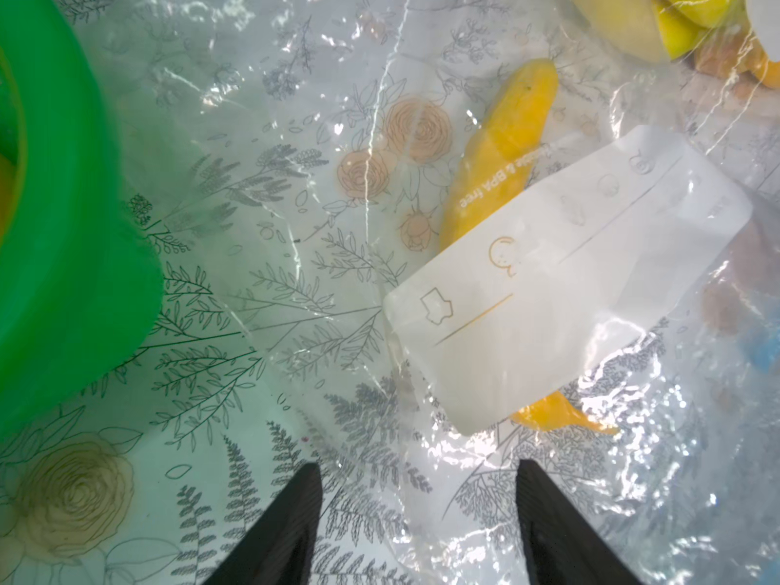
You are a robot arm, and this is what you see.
**Drag the yellow banana at pixel x=508, y=137 horizontally toward the nearest side edge of the frame. Which of its sides is at the back, right or left?**
left

**Would a rightward sideways sweep of the gripper, in the camera's view, be the direction that could clip the yellow banana at pixel x=508, y=137?**
yes

**Scanning upward from the bottom edge of the image, which of the yellow banana at pixel x=508, y=137 or the white label at pixel x=502, y=289 do you hit first?**
the white label

**If an editor dragged the two together until they overlapped, respecting occlusion by depth, which of the yellow banana at pixel x=508, y=137 or the white label at pixel x=502, y=289 would get covered?**
the yellow banana

